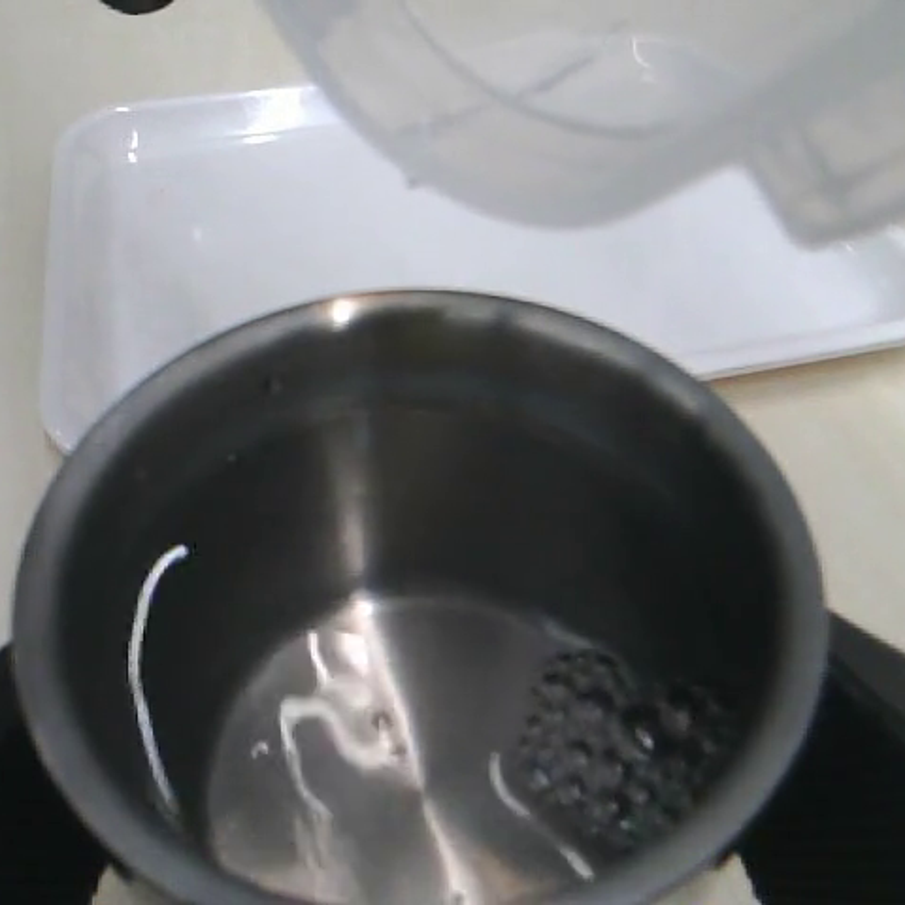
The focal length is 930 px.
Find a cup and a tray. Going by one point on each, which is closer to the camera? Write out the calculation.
Cup: pixel (59, 568), depth: about 8.6 cm
Tray: pixel (210, 210), depth: about 32.7 cm
Comparison: 8.6 < 32.7
Closer to the camera: cup
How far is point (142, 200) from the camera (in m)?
0.332
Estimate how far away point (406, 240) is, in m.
0.316
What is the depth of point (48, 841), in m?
0.089
